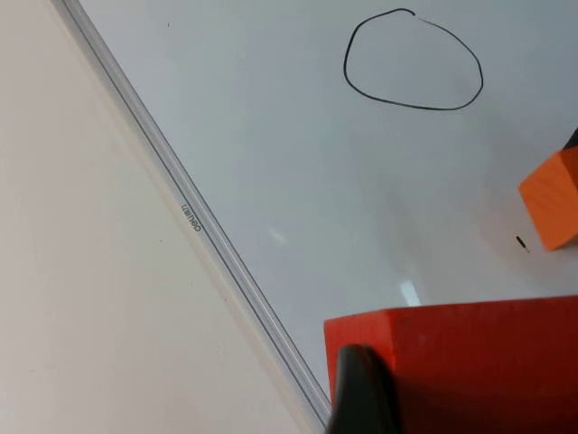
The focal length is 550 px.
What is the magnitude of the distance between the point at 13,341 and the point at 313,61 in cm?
28.6

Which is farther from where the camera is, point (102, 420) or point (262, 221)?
point (262, 221)

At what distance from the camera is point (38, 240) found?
1.201 feet

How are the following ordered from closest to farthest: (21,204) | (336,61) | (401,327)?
(401,327), (21,204), (336,61)

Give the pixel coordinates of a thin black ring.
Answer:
(413, 59)

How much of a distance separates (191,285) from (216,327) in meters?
0.033

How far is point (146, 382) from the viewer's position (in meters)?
0.339

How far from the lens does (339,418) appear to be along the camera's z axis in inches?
3.24

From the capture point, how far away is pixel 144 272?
36.3cm

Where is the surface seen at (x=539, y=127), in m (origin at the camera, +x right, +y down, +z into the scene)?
(0.188, -0.076, 0.425)

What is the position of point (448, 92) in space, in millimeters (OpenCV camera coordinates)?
(120, -103, 429)

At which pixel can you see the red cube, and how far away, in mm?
[469,362], 110 mm

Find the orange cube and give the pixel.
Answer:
[553,210]

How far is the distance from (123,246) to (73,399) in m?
0.098

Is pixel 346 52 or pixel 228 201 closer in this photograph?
pixel 228 201

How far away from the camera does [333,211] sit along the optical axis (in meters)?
0.386

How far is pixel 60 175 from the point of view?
15.12 inches

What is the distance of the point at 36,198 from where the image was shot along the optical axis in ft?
1.236

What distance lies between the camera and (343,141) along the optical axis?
407 mm

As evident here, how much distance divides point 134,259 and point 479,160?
25.5cm
